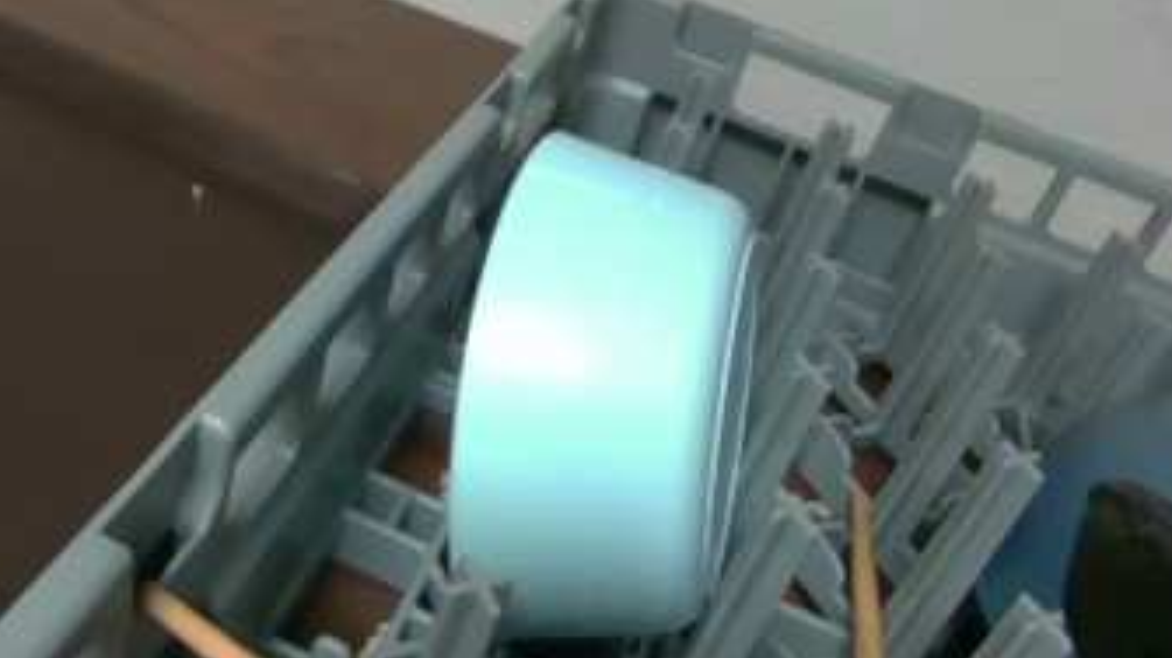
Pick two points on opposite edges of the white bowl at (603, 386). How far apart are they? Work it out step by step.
Actual size ≈ 10.2 cm
Edge pixels: (575, 635), (628, 155)
Apparent size = √((628 − 575)² + (635 − 155)²) = 483 px
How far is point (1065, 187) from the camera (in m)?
0.45
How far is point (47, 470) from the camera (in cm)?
30.1
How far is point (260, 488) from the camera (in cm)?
22.7
